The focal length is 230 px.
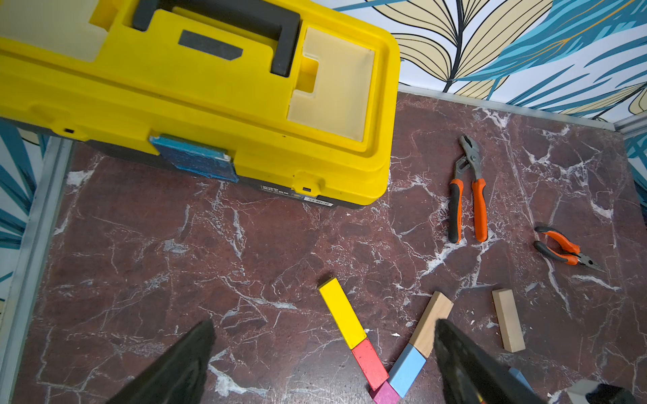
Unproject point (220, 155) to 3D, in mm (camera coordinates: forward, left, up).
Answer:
(194, 88, 37)

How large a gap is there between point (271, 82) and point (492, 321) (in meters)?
0.489

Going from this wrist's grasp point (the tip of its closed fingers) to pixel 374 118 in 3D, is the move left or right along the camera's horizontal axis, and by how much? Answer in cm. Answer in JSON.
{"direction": "right", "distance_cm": 4.7}

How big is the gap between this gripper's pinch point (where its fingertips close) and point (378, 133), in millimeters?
161

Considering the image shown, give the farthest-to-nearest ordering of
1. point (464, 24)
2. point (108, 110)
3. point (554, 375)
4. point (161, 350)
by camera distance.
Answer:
point (554, 375), point (464, 24), point (161, 350), point (108, 110)

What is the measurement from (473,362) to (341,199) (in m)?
0.173

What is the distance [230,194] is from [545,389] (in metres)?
0.611

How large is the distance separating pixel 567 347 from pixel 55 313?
795 millimetres

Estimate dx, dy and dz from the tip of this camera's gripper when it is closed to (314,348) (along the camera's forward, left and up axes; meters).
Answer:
(0.229, 0.013, -0.147)

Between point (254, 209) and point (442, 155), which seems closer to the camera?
point (254, 209)

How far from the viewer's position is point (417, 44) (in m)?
0.388

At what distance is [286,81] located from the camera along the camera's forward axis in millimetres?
196

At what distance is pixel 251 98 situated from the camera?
0.613 ft

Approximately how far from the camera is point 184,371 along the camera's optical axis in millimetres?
76

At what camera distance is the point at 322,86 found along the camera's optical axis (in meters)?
0.204

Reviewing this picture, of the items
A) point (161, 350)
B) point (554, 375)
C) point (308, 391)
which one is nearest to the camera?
point (161, 350)

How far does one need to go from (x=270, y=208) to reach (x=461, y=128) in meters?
0.408

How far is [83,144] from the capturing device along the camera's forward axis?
31.3 centimetres

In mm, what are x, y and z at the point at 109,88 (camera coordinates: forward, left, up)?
(163, 154, 77)

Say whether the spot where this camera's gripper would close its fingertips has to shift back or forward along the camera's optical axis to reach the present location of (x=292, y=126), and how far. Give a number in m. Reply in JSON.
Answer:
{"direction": "forward", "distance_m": 0.095}

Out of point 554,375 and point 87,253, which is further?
point 554,375

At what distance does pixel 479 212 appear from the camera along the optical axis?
16.28 inches

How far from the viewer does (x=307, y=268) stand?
34.3cm

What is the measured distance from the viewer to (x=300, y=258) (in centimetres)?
34.4

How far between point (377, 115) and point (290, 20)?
0.114 m

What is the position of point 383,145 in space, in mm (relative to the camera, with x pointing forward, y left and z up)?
(202, -54, 47)

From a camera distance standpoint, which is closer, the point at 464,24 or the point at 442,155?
the point at 464,24
